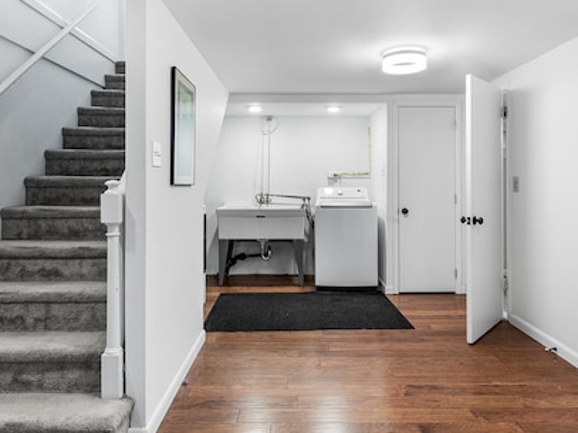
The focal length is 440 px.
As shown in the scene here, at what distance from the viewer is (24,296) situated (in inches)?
88.6

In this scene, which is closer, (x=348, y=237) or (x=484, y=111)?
(x=484, y=111)

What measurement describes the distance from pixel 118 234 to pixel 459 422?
1821 millimetres

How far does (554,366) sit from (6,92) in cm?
376

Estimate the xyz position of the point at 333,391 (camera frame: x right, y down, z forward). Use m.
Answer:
(0.25, 0.96, 2.54)

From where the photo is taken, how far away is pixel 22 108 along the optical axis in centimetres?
284

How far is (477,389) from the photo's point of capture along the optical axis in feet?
8.30

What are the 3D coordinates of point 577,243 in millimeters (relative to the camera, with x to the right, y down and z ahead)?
(1805, 163, 2755)

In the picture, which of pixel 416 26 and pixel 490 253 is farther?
pixel 490 253

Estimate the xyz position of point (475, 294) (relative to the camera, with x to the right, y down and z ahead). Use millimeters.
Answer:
(1321, 546, 3170)

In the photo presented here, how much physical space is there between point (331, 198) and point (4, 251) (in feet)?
10.5

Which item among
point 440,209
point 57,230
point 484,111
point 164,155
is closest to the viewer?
point 164,155

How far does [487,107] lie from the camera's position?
3293 mm

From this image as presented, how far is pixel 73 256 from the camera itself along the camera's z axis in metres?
2.47

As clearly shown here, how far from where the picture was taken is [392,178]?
4528 mm

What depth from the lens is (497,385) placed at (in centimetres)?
258

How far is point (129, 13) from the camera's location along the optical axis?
1.92 meters

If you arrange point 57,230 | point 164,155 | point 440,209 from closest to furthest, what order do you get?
point 164,155 → point 57,230 → point 440,209

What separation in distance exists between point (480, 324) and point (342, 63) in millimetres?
2176

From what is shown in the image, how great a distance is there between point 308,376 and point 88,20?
341 cm

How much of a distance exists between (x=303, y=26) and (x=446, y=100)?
2.53 metres

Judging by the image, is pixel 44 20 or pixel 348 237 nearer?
pixel 44 20

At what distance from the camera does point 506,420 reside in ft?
7.23
